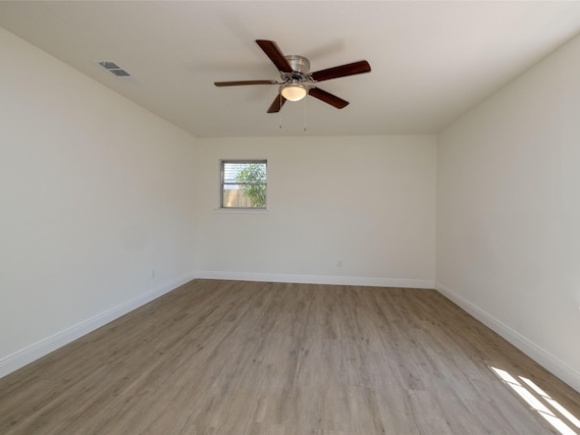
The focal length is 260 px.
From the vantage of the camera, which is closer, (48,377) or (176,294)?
(48,377)

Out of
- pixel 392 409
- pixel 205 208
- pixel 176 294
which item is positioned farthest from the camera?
pixel 205 208

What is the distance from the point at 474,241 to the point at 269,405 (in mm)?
2860

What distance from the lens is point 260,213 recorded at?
14.8 feet

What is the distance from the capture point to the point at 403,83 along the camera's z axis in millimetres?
2444

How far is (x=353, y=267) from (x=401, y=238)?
918mm

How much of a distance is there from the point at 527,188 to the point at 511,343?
4.69 feet

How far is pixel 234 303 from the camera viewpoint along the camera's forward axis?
11.2 ft

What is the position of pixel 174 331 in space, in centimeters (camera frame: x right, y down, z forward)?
(-115, 115, 261)

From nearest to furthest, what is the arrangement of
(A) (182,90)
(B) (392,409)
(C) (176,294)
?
1. (B) (392,409)
2. (A) (182,90)
3. (C) (176,294)

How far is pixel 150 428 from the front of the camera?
144cm

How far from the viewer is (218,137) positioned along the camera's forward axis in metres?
4.57

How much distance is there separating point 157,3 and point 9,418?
2.61 meters

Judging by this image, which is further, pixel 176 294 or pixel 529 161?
pixel 176 294

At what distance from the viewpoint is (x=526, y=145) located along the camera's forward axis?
2.18m

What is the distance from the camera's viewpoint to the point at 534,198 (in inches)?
82.3

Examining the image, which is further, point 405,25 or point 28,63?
point 28,63

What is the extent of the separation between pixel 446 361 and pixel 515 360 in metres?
0.57

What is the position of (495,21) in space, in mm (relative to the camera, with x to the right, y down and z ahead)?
(1338, -1269, 1612)

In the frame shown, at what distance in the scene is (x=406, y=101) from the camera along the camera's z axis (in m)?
2.86

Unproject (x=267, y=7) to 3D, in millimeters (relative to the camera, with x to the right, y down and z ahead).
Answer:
(-135, -1300, 1585)

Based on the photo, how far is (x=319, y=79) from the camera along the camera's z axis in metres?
1.96

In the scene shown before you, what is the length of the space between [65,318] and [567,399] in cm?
391
